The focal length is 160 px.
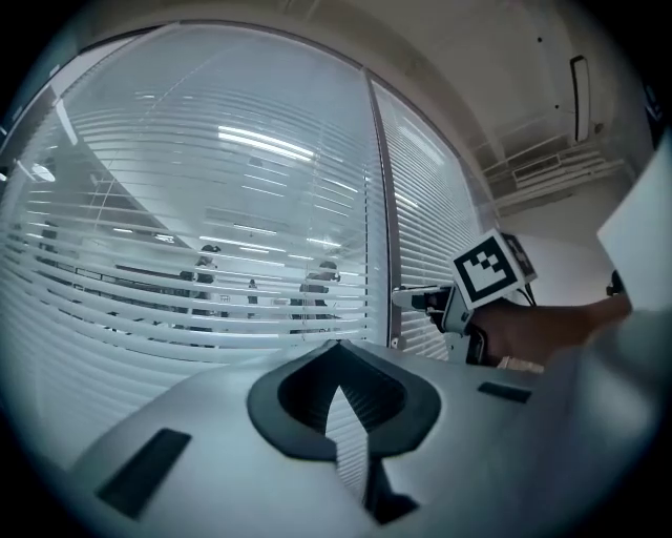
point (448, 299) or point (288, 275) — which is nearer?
point (448, 299)

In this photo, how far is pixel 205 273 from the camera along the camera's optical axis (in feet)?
0.545

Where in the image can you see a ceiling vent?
(545, 169)

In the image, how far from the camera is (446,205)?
550mm

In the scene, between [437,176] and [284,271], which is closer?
[284,271]

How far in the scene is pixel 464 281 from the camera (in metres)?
0.140

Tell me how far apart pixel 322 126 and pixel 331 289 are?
35.2 centimetres

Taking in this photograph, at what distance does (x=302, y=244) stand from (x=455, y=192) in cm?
85.3

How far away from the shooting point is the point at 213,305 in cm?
16.6

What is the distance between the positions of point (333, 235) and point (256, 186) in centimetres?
14.4

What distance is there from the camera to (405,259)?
34.0 cm

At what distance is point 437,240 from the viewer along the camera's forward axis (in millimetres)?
447

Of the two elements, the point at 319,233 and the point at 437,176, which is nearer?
the point at 319,233

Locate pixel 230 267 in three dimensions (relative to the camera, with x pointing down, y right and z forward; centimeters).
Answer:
(0.0, -13.9, 18.4)

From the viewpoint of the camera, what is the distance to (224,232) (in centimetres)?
18.3

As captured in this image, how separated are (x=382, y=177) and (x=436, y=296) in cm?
29.7

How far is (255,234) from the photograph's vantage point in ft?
0.671

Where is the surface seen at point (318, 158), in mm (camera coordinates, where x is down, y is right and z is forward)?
(-210, -36, 268)
